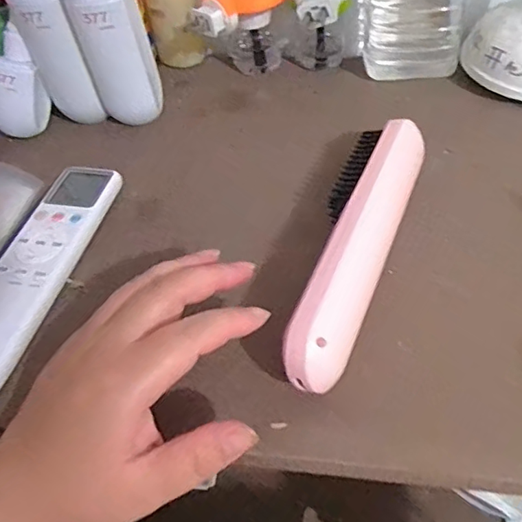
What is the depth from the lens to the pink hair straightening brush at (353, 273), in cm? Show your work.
Edges: (400, 119), (298, 390)
Physical size across the view ≈ 16.6 cm
Size in pixels = √((400 - 298)² + (390 - 119)²) = 290 px
Focal length ≈ 540 px
Distance from the camera = focal length × physical size / size in pixels = 540 × 16.6 / 290 = 30.9 cm
